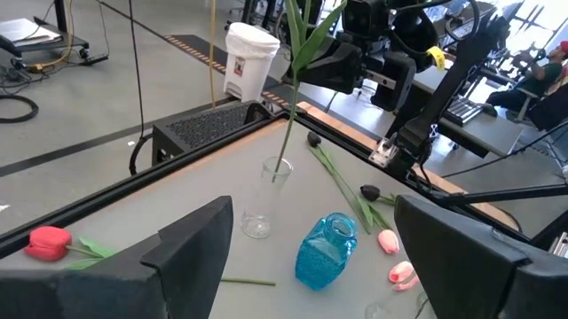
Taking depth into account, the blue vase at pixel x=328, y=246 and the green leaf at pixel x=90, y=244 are 12.7 inches apart.
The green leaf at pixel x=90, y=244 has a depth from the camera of 15.2 inches.
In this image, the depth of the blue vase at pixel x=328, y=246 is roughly 15.3 inches.
